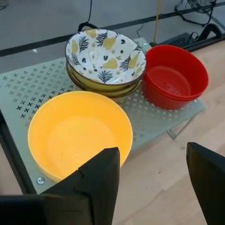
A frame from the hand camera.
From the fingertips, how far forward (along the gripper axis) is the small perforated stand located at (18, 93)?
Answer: approx. 21.3 centimeters
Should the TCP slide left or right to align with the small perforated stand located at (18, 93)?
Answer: left
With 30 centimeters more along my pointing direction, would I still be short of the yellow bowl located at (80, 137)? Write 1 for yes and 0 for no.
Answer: 0
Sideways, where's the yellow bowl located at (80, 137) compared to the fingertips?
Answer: left 7.7 centimeters
